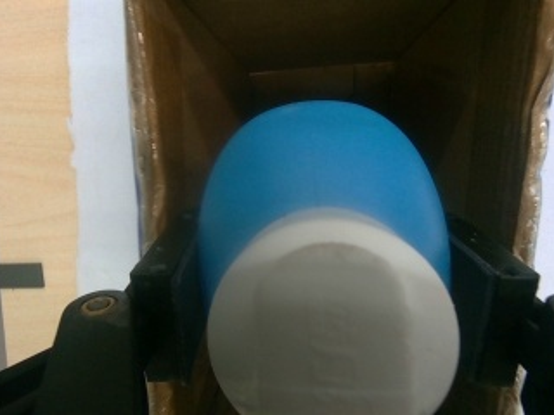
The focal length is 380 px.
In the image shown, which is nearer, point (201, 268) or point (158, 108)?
point (201, 268)

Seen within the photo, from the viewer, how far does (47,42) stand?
285 millimetres

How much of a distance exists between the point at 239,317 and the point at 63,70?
304 millimetres

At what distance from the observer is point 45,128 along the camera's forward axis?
29.5 cm

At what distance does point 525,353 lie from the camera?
0.233ft

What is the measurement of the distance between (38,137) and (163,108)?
243 mm

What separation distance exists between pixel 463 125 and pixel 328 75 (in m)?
0.142

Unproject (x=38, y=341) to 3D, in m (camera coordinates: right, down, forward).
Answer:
(-0.205, 0.116, 0.319)

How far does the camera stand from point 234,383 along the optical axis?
0.062 meters

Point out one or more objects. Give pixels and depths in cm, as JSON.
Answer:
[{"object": "broad white cap", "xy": [326, 260], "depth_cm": 5.8}]

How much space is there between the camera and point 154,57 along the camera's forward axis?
107 millimetres

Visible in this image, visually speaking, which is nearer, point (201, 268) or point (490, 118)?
point (201, 268)

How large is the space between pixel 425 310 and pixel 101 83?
0.290 meters

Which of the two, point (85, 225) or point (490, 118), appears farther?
point (85, 225)

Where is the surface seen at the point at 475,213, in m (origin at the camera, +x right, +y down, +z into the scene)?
(0.066, 0.002, 0.124)

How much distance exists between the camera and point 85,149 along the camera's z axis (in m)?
0.288

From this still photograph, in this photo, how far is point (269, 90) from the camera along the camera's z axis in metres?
0.267

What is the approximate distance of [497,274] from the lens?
71 mm
